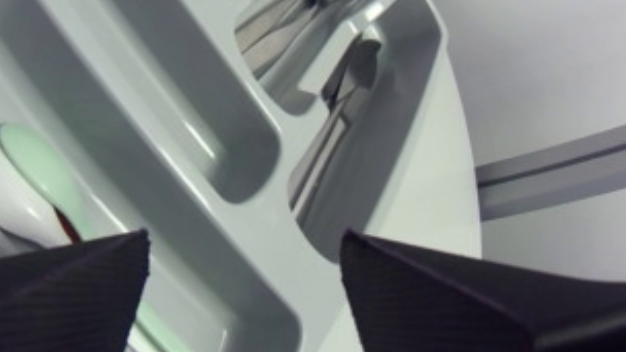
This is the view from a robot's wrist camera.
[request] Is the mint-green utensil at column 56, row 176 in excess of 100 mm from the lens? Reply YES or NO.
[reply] YES.
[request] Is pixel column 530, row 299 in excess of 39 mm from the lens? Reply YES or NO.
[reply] YES.
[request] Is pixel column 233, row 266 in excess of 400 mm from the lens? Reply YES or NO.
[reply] NO.
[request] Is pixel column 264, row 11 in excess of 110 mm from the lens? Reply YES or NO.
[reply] YES.
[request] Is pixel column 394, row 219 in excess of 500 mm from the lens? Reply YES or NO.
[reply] NO.
